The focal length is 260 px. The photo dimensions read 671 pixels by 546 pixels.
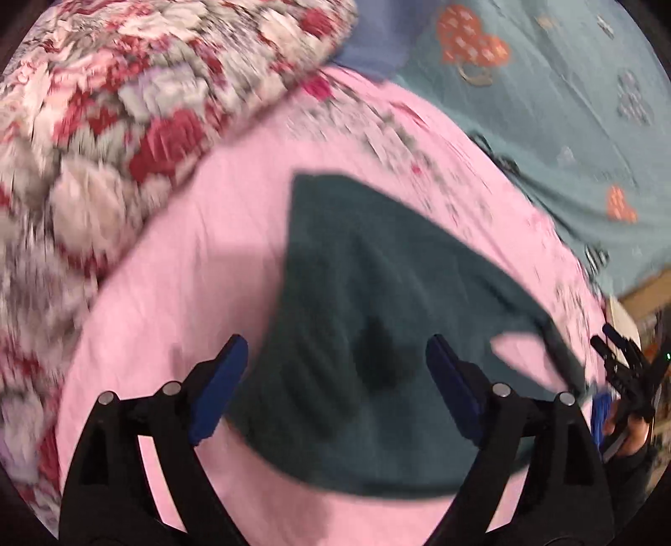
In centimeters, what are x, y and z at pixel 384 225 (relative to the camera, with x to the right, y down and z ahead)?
(5.2, -4.3, 26.6)

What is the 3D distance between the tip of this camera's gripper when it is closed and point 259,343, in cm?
7.2

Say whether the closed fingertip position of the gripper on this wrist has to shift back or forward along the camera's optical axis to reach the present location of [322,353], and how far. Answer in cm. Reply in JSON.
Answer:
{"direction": "forward", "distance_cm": 5.1}

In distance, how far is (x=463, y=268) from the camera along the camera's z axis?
28.7cm

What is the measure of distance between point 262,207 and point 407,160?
0.766ft

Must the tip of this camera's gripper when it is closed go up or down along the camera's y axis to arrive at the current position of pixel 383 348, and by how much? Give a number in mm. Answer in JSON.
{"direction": "down", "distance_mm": 33}

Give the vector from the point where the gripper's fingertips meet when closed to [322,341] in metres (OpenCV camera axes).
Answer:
(-0.010, 0.021, 0.056)

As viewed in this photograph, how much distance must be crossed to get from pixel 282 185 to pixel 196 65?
0.481 feet

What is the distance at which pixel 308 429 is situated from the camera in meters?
0.151

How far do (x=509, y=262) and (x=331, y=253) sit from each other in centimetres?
31.5

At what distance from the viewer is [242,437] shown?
0.444 ft

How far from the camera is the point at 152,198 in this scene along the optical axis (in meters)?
0.162

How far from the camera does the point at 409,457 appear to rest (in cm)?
16.3

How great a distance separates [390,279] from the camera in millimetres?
238

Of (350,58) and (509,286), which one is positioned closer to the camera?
(509,286)

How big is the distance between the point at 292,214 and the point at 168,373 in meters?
0.168

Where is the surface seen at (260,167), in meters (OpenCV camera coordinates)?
(-0.076, -0.100, 0.240)

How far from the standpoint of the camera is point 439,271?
10.64 inches

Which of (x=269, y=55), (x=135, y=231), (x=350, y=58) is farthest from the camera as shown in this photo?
(x=350, y=58)

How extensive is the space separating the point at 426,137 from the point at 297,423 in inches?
17.71

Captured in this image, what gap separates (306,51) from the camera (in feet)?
0.819

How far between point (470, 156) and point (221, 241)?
462mm

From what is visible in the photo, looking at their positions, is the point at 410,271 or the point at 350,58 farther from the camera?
the point at 350,58

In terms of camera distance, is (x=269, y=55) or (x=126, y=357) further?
(x=269, y=55)

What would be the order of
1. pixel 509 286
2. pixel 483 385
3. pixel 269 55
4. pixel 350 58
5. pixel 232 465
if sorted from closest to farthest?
pixel 483 385 → pixel 232 465 → pixel 269 55 → pixel 509 286 → pixel 350 58

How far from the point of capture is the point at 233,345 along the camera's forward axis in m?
0.098

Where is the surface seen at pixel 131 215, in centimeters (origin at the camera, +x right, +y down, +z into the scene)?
(-14.8, -3.7, 14.2)
